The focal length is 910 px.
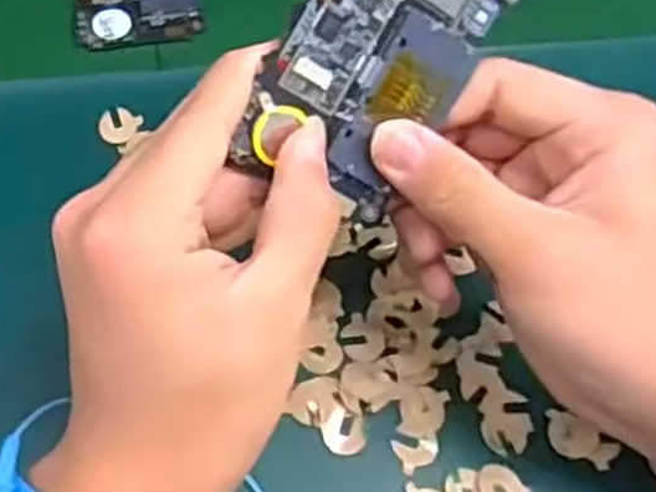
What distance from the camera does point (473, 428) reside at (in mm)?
380

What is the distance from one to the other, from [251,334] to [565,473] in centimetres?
16.5

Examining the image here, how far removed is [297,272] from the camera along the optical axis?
0.281 metres

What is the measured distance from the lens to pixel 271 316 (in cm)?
27.7

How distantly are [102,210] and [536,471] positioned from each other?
213 mm

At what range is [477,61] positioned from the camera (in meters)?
0.318

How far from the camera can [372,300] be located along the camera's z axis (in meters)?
0.400

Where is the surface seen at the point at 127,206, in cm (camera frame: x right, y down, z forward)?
(-5.7, -1.1, 24.9)

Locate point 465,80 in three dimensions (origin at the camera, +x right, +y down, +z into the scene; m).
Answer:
(0.043, -0.056, 0.318)

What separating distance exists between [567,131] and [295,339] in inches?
4.52

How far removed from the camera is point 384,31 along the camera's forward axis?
30.5 cm

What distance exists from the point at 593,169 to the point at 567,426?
0.120m

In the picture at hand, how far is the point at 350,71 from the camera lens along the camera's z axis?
0.304m

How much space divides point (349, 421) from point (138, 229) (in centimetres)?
15.5

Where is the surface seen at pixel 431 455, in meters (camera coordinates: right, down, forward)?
(0.036, 0.080, 0.372)

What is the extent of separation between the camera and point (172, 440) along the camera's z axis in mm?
261

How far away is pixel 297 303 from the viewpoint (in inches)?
11.12
